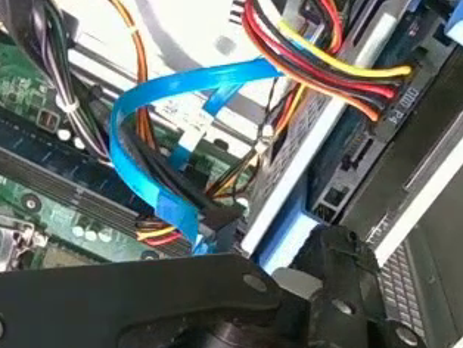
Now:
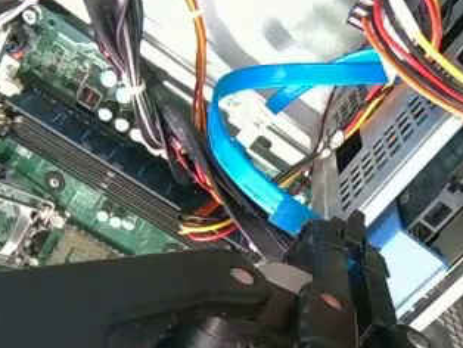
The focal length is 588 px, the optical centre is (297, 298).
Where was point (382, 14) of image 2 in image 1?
[252, 8]
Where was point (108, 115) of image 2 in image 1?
[67, 135]
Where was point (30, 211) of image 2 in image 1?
[12, 233]
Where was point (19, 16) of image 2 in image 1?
out of view
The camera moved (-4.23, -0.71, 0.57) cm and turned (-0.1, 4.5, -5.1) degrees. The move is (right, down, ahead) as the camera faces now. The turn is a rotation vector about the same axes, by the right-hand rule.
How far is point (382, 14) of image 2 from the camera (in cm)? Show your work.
Match in image 1: (252, 8)
Lens distortion: small
Without the rotation = (252, 8) rotated by (0.1, -4.5, 5.1) degrees = (232, 0)
Shift in x = 232 - 382 = -150 px
Pixels from centre = 232 - 297 = -65 px
Depth = (focal length · move right - pixels from centre · move ahead) / shift = (588 · (-4.23) - (-65) · 0.57) / (-150) = (-2487.24 - (-37.05)) / (-150) = -2450.19 / (-150) = 16.3 cm
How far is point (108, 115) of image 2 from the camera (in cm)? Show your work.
Match in image 1: (67, 135)
Lens distortion: small
Without the rotation = (67, 135) rotated by (0.1, -4.5, 5.1) degrees = (28, 106)
Shift in x = 28 - 108 = -80 px
Pixels from centre = 28 - 297 = -269 px
Depth = (focal length · move right - pixels from centre · move ahead) / shift = (588 · (-4.23) - (-269) · 0.57) / (-80) = (-2487.24 - (-153.33)) / (-80) = -2333.91 / (-80) = 29.2 cm
